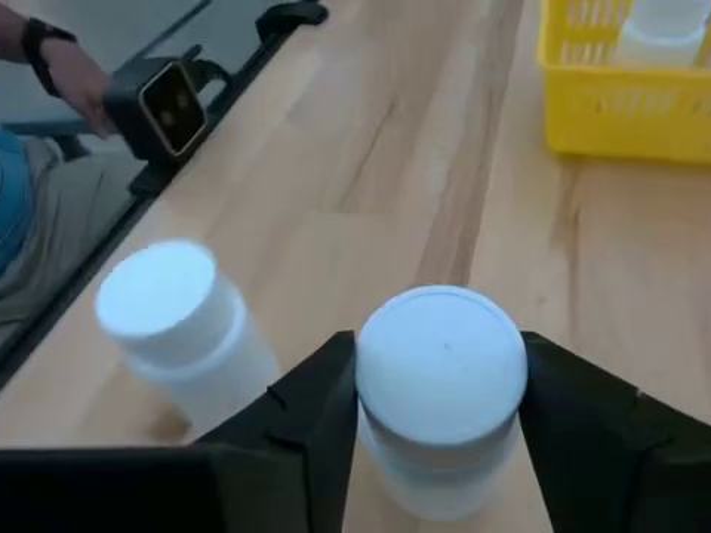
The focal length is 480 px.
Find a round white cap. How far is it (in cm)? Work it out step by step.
Location: (442, 353)
Opposite edges: (442, 286), (442, 444)
Size in pixels = 444 - 286 = 158 px
Real size: about 3.5 cm
Distance = focal length * real size / size in pixels = 480 * 3.5 / 158 = 10.6 cm
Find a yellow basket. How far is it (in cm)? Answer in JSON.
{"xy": [699, 116], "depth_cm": 22.9}
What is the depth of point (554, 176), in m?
0.261
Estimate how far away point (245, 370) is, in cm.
16.2
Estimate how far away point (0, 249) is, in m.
0.635
